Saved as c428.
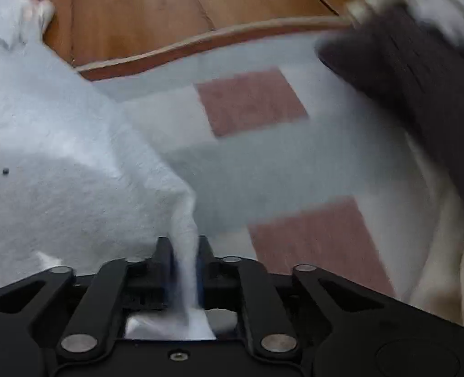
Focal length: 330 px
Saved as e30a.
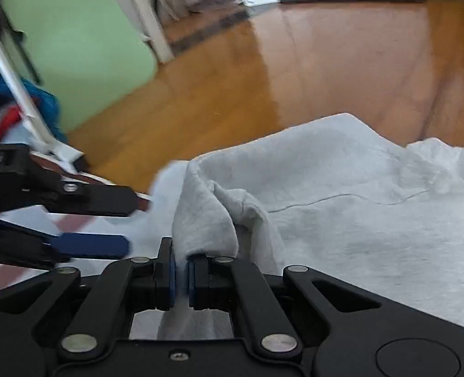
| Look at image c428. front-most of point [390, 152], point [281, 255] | Point [281, 255]. |
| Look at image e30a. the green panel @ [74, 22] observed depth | 76.6 centimeters. |
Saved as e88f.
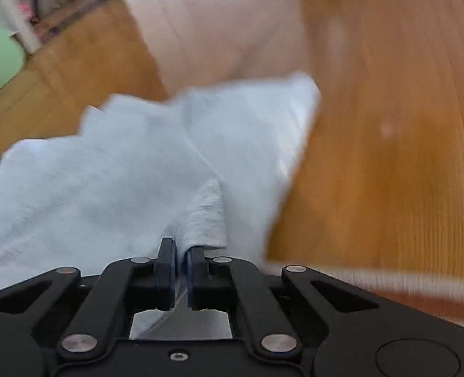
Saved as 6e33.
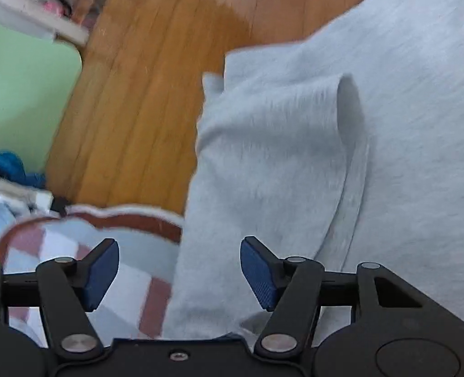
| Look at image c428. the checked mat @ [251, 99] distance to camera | 23.1 centimeters. |
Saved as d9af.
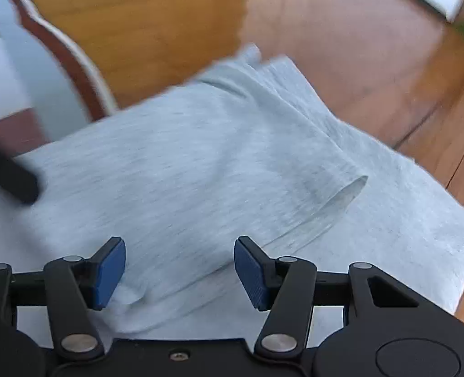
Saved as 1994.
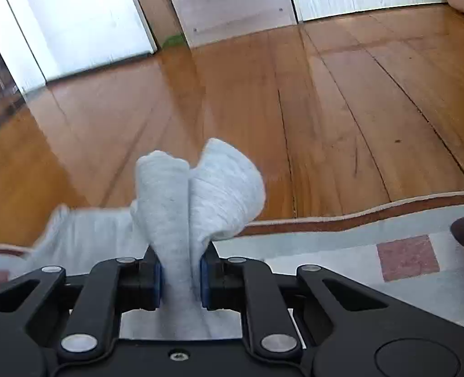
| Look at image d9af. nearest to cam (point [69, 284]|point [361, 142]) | Point [69, 284]. |
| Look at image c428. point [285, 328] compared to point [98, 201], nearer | Point [285, 328]. |
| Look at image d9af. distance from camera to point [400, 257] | 20.3 centimeters. |
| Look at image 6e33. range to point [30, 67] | 73.8 centimeters. |
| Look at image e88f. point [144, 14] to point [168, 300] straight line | 93.0 centimeters. |
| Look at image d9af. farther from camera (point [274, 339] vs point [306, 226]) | Point [306, 226]. |
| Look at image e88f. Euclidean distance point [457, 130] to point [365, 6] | 34.1 centimeters. |
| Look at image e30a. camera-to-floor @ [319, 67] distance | 66.1 centimeters. |
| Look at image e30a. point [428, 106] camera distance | 42.8 centimeters. |
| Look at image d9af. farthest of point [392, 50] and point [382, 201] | Point [392, 50]. |
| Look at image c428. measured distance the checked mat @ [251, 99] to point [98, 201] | 13.3 centimeters. |
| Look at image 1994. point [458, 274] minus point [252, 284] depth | 22.4 centimeters. |
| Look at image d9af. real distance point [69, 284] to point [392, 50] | 56.9 centimeters. |
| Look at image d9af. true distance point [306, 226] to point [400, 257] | 7.3 centimeters. |
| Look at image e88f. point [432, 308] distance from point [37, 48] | 126.0 centimeters. |
